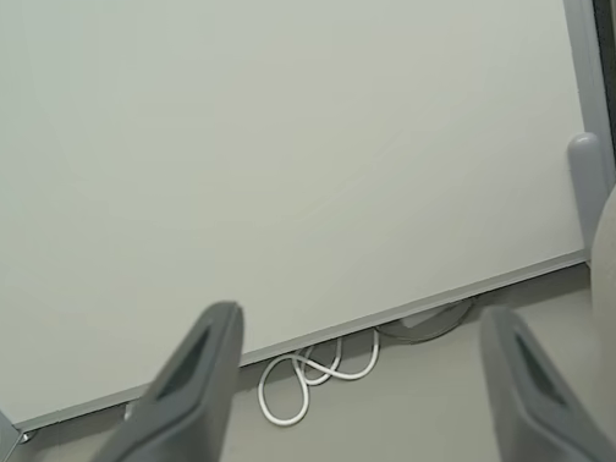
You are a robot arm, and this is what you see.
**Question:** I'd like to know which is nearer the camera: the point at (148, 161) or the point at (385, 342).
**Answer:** the point at (148, 161)

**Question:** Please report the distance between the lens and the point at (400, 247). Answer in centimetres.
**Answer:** 79.1 cm

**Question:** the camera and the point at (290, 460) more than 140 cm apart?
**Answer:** no

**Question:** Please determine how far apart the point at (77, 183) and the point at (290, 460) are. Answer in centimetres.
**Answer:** 44.2 cm

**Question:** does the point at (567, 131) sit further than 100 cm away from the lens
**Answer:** no

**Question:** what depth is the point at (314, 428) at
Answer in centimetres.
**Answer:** 80.4 cm

